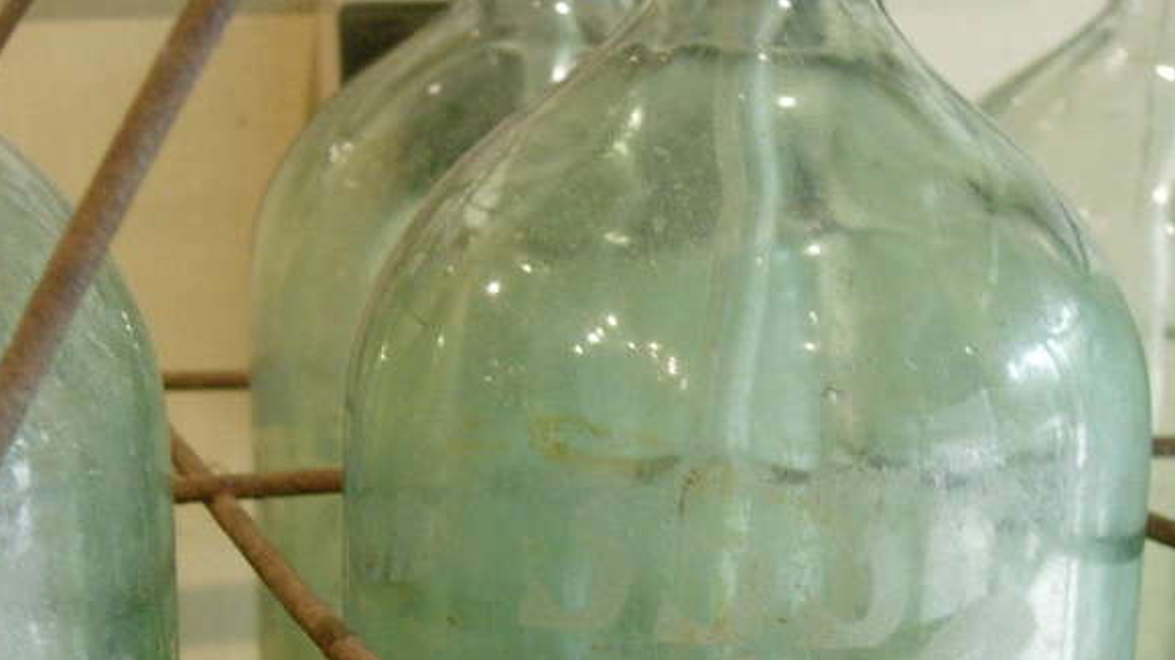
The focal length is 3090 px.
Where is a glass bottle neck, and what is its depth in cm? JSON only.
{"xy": [764, 11], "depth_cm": 43.2}
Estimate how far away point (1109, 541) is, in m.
0.447
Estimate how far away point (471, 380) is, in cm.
43.2
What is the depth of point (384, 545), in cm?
44.7
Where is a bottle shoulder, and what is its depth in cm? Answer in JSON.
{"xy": [751, 246], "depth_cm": 42.3}
